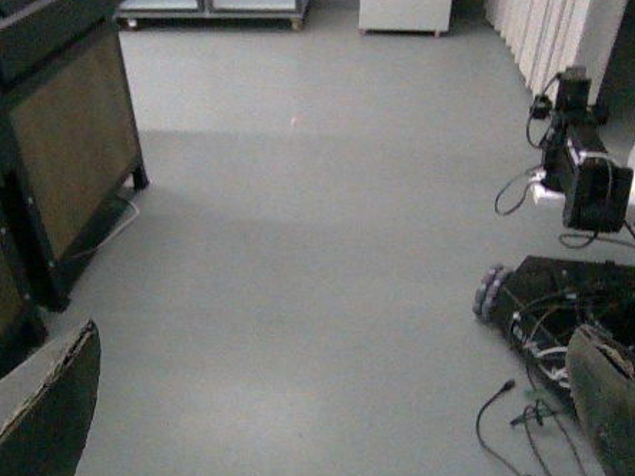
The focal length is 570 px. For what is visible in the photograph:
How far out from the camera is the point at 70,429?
88 millimetres

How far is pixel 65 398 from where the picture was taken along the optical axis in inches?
3.34

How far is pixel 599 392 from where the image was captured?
0.10 meters

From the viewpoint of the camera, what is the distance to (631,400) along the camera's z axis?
0.285 feet
